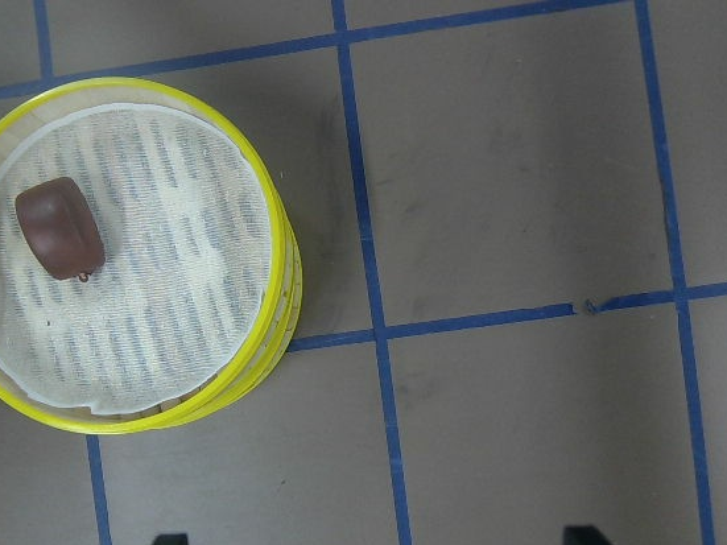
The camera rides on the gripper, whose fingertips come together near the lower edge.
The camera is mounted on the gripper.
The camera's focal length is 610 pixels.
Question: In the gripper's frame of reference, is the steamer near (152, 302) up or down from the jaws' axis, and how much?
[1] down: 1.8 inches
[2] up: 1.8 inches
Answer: 2

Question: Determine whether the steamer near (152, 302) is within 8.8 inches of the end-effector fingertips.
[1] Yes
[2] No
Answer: 2

